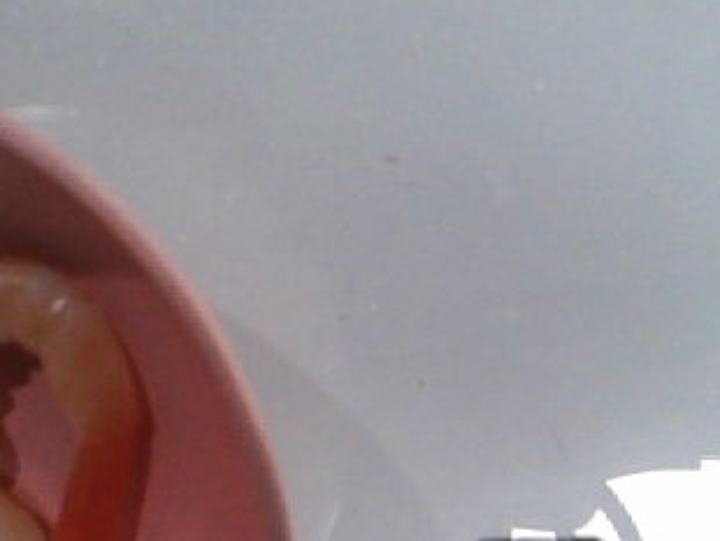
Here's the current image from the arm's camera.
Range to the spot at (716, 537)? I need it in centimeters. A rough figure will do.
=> 19 centimeters
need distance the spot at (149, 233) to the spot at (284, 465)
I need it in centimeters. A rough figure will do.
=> 5 centimeters
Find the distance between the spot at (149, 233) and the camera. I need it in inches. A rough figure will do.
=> 8 inches
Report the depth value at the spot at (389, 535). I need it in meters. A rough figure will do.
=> 0.19 meters
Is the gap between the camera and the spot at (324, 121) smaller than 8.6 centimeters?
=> no
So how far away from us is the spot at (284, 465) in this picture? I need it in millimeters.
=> 194 millimeters
